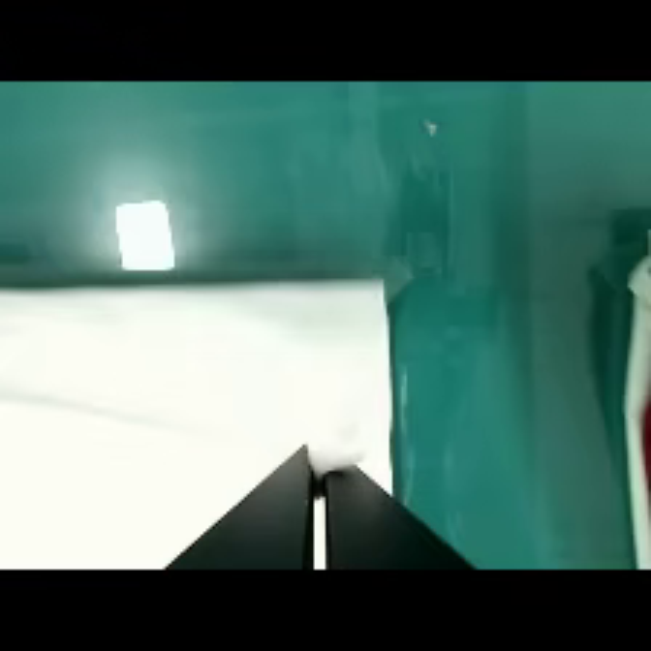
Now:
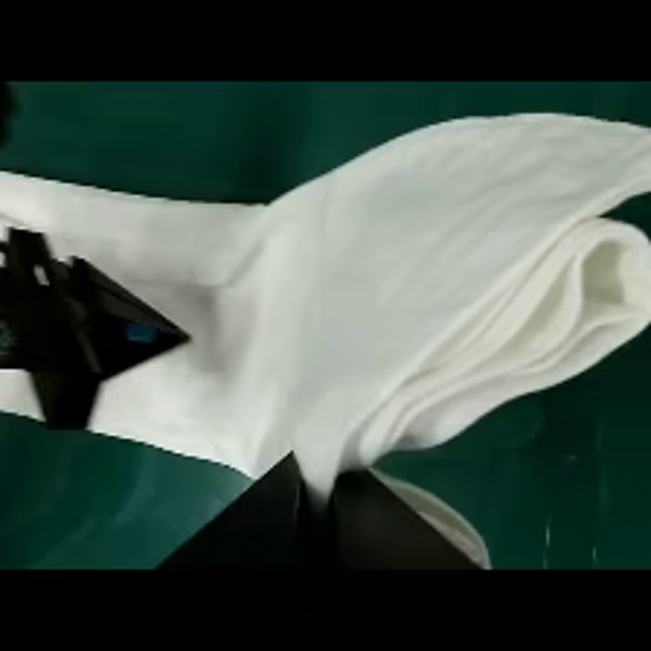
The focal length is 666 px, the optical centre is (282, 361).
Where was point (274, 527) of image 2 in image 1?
on the gripper
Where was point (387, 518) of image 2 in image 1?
on the gripper
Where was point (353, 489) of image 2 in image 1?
on the gripper
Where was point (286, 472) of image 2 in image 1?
on the gripper
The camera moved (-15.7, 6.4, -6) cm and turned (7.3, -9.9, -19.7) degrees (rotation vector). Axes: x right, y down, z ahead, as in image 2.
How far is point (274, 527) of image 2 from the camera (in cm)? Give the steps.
Match in image 1: it moves with the camera, so can't triangulate
Estimated depth ~ 11.9 cm
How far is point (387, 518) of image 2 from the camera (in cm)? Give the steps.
Match in image 1: it moves with the camera, so can't triangulate
Estimated depth ~ 12.2 cm
